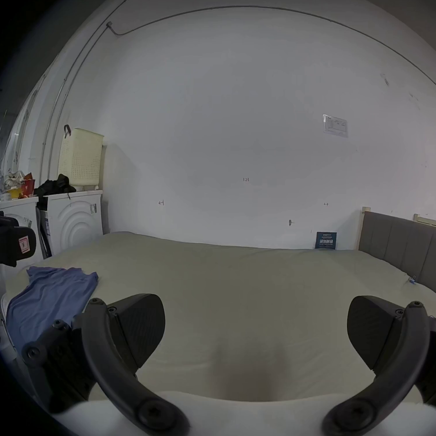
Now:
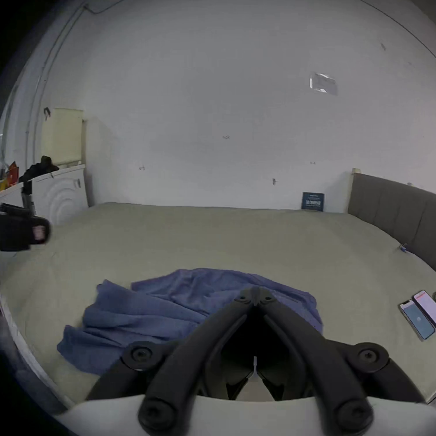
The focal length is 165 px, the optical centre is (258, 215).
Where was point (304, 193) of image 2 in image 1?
[318, 233]
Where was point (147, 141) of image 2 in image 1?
[167, 177]
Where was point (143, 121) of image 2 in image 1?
[164, 157]
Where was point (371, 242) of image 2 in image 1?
[383, 277]
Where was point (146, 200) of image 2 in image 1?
[163, 234]
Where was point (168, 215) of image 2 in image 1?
[189, 253]
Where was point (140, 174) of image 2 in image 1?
[159, 208]
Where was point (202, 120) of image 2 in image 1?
[223, 161]
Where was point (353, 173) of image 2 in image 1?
[363, 211]
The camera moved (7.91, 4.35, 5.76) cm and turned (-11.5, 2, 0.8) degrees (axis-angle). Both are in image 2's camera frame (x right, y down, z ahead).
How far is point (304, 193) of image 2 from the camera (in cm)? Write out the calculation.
Same point in image 1: (318, 233)
Lens distortion: small
Corrected for the turn = (318, 233) rotated by (11.5, -2, -0.8) degrees = (311, 199)
Disparity in x = 311 - 304 = 7 px, too small to triangulate
Depth by eye ≈ 116.7 cm
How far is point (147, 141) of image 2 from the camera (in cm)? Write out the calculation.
Same point in image 1: (167, 177)
Lens distortion: too large to triangulate
Depth by eye ≈ 93.6 cm
